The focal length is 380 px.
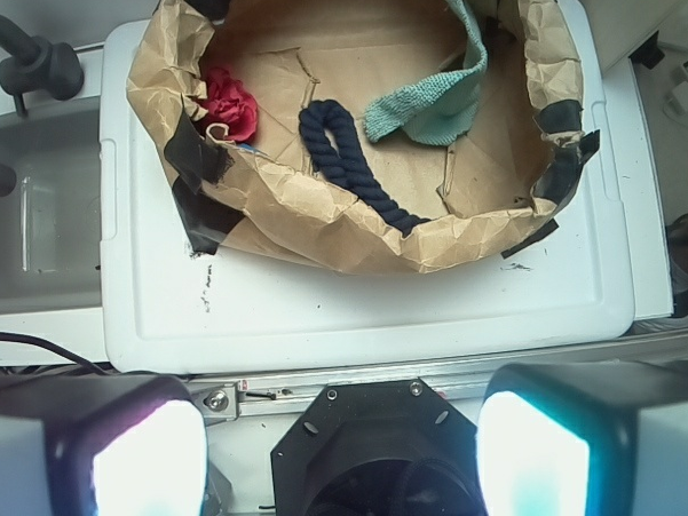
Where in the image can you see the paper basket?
(324, 220)

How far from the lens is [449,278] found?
28.4 cm

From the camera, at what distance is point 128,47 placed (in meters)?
0.293

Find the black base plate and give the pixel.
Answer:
(376, 460)

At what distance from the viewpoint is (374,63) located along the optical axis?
0.287 meters

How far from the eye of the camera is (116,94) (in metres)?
0.290

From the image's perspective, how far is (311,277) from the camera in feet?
0.920
